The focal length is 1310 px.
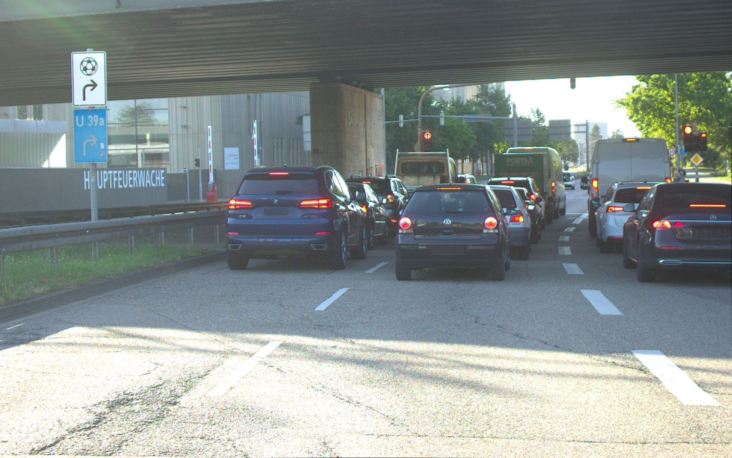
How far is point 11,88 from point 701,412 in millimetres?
45340

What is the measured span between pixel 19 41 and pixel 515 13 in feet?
40.6

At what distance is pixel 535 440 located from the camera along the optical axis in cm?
767

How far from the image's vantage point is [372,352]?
11.4 metres

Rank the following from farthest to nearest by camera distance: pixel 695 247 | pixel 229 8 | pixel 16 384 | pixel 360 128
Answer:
pixel 360 128
pixel 229 8
pixel 695 247
pixel 16 384

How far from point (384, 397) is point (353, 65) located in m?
34.2

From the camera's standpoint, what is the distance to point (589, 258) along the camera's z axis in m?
24.5

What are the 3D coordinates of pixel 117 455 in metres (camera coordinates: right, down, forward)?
(-1.36, 1.27, 7.24)

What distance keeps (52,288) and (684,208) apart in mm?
8792

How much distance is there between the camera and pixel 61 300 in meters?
15.4

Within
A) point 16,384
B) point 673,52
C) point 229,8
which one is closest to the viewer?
point 16,384

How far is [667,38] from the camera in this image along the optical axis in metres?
35.6

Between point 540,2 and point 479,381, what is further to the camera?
point 540,2

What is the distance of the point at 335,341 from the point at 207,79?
1433 inches

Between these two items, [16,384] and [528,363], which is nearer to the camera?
[16,384]

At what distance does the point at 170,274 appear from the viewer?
20283mm

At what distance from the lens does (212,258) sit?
76.8ft

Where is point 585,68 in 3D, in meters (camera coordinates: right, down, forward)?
(7.96, -5.54, 46.93)

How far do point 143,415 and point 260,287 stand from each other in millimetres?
9564

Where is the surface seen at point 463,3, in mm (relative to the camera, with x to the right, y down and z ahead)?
(2057, -4520, 26920)

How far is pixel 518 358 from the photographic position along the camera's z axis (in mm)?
11073

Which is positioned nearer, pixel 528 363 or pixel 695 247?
pixel 528 363

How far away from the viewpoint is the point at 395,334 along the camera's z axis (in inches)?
497
